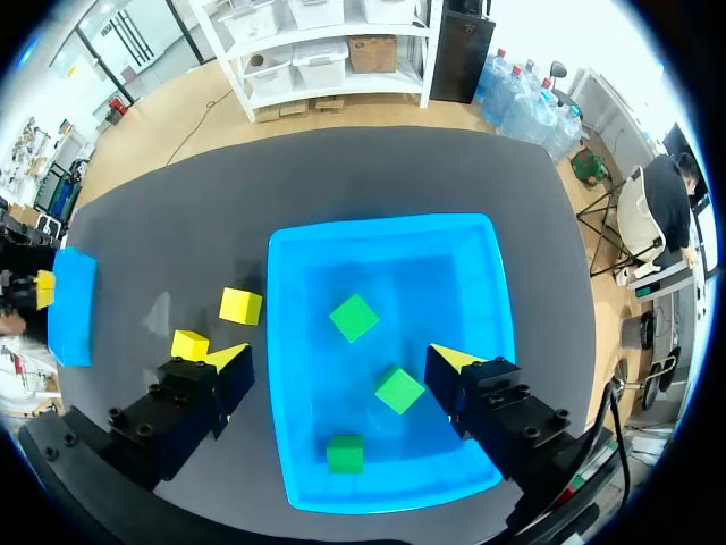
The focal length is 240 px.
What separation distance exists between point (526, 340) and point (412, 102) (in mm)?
1495

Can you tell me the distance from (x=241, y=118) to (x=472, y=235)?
172.3 centimetres

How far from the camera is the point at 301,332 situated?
20.2 cm

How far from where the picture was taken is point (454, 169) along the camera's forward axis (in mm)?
254

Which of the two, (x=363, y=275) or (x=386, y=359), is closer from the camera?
(x=386, y=359)

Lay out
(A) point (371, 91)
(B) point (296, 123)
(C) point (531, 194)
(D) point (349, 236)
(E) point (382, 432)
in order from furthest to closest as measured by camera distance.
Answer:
(B) point (296, 123), (A) point (371, 91), (C) point (531, 194), (E) point (382, 432), (D) point (349, 236)

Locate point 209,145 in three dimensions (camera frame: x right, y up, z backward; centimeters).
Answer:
(-93.7, 80.1, -126.8)

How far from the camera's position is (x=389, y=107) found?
120.3 centimetres

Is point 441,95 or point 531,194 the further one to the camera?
point 441,95

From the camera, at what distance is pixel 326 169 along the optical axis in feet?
0.876

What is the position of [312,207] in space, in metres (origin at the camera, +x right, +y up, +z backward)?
(-0.040, 0.063, -0.255)

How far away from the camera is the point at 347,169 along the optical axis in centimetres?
26.4

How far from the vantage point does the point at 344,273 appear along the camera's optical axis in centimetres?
22.7

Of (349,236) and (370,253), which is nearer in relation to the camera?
(349,236)

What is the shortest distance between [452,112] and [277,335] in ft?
5.128

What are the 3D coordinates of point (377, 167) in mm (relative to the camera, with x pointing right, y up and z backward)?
(33, 113, -262)

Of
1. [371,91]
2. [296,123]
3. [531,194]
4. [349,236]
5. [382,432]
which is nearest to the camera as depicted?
[349,236]

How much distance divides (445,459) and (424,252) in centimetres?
21.3

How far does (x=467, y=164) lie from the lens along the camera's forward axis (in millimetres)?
255

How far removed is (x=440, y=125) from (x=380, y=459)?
146.7cm

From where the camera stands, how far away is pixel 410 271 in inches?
8.69

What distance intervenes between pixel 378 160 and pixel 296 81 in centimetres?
129.4

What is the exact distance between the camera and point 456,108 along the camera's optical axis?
1.167 m
